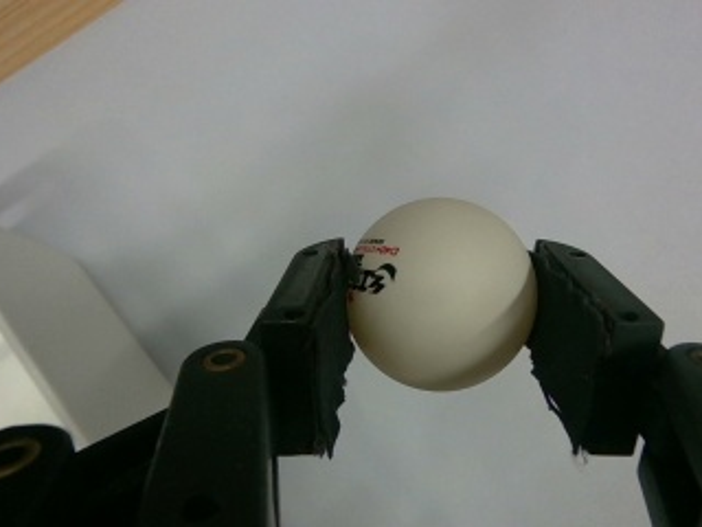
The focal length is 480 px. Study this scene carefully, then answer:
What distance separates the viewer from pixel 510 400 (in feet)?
0.730

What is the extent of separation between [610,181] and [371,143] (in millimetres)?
128

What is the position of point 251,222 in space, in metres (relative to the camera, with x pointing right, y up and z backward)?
(-0.050, 0.021, -0.249)

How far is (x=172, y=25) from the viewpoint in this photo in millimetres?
274

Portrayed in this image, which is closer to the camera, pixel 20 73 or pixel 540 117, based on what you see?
pixel 540 117

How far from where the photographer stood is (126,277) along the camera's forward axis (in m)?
0.247

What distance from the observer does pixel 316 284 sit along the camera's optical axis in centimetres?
8.6

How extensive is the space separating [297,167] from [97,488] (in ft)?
0.671

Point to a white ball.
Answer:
[439, 297]

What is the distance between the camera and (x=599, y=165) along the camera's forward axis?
0.242m

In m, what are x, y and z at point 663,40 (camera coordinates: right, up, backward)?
(0.178, 0.127, -0.253)

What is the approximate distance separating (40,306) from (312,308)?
13.9 centimetres

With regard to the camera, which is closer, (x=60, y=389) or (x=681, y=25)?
(x=60, y=389)

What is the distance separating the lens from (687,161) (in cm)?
23.9

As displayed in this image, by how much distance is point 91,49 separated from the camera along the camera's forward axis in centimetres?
27.4

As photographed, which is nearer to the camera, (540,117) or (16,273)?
(16,273)

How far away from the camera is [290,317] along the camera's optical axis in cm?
7.8
